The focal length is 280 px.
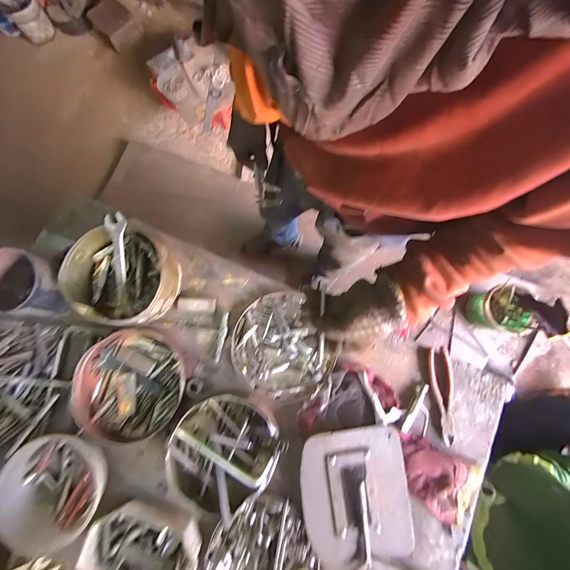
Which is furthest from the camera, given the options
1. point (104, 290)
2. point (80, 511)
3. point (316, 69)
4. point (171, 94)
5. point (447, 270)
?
point (171, 94)

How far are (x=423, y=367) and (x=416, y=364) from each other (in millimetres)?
12

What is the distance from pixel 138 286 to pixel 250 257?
2.453 feet

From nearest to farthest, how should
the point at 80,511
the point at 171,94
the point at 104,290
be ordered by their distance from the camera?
the point at 80,511
the point at 104,290
the point at 171,94

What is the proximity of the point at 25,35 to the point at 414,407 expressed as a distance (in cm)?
243.2

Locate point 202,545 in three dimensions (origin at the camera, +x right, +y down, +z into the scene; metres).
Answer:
(-0.141, 0.443, 0.469)

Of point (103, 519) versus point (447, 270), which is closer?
point (447, 270)

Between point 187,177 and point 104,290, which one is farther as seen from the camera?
point 187,177

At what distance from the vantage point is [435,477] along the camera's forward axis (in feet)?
1.55

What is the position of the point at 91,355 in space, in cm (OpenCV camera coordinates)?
(-37.1, 13.5, 52.9)

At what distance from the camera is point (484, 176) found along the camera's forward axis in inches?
8.04

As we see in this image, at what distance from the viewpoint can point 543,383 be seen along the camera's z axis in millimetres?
1088

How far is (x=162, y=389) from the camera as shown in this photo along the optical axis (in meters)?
0.53

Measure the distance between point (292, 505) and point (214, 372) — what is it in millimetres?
267

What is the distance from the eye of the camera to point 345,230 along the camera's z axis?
1.713ft

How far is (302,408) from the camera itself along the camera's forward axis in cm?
51.6

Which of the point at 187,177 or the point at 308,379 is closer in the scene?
the point at 308,379

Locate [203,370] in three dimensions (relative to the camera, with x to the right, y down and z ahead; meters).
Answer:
(-0.160, 0.169, 0.544)

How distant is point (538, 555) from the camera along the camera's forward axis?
58.9cm

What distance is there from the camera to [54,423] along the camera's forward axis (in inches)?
20.57

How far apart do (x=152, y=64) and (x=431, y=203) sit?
160.4cm

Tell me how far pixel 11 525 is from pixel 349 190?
74.4 centimetres

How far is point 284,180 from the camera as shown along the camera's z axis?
0.61m
